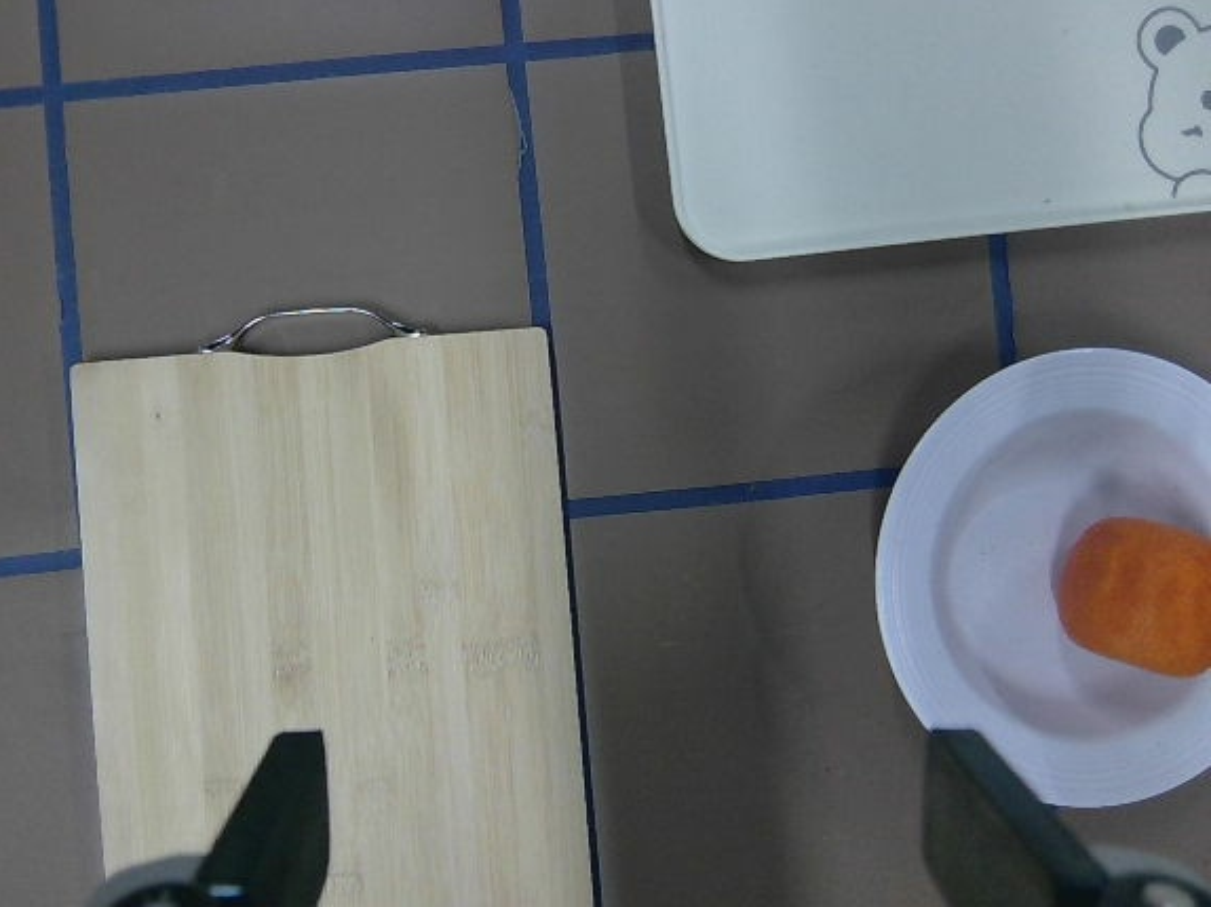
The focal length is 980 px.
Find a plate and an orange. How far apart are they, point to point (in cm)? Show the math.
Plate: pixel (1068, 441), depth ~ 49.1 cm
Orange: pixel (1133, 595), depth ~ 45.2 cm
Difference in the image plane ~ 7.0 cm
Depth difference = 49.1 - 45.2 = 3.9 cm
Straight-line distance = sqrt(difference in the image plane**2 + depth difference**2) = sqrt(7.0**2 + 3.9**2) = 8.0 cm
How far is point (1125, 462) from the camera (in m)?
0.493
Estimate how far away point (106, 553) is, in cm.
49.2
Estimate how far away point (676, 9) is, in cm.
51.2
